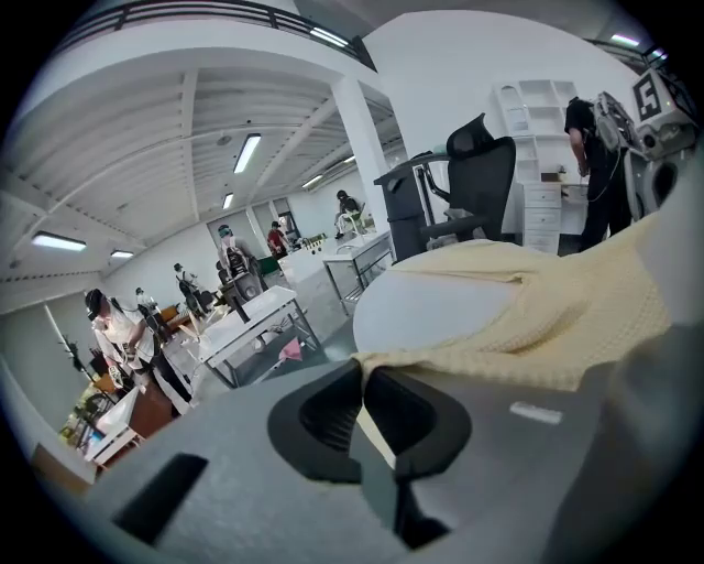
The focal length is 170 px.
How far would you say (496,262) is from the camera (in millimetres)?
304

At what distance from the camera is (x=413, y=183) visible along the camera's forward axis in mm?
1021

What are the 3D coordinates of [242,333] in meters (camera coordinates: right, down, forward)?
(-0.651, 0.318, 0.812)

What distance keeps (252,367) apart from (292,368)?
295 mm

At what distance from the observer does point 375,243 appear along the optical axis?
5.364ft

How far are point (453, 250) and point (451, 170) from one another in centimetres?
77.8

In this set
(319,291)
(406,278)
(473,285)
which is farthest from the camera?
(319,291)

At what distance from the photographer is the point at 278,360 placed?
1.024m

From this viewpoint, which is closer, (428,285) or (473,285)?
(473,285)

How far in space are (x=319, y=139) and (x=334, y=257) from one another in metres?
3.119

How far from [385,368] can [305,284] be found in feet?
11.409

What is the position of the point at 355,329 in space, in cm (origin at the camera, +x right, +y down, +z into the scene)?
(-0.2, 9.3, 28.8)

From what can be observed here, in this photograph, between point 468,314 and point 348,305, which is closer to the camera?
point 468,314

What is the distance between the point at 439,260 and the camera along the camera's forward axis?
0.404 meters

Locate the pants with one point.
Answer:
(529, 304)

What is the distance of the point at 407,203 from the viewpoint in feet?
3.652

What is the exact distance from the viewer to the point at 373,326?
0.281m

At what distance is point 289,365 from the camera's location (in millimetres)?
1099
